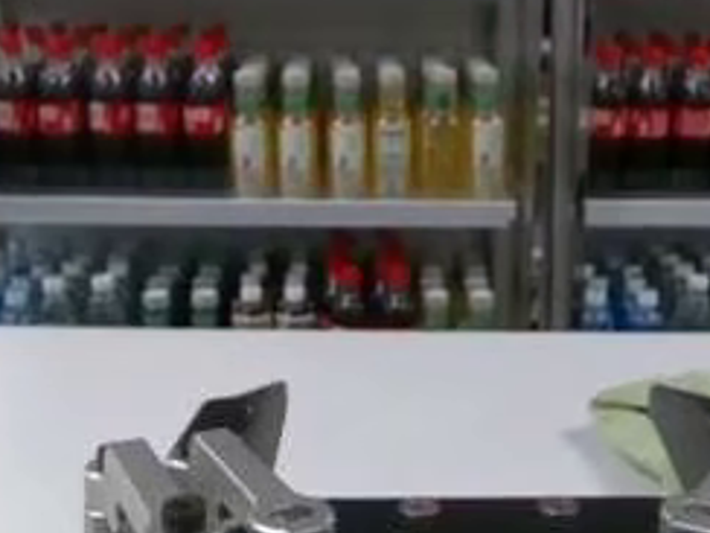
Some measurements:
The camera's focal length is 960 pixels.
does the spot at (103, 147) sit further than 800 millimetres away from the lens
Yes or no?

Yes

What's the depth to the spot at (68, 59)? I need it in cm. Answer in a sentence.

In this image, the depth of the spot at (68, 59) is roughly 141.1 centimetres.

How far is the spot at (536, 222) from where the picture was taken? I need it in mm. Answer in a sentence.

The camera is separated from the spot at (536, 222) by 1392 millimetres.

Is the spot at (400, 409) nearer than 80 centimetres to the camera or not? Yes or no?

Yes

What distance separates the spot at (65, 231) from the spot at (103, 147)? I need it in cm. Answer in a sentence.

The Euclidean distance from the spot at (65, 231) to the spot at (103, 147) measures 32.6 centimetres.

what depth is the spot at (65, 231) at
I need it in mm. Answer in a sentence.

Seen from the camera, the spot at (65, 231) lies at a depth of 1713 millimetres.

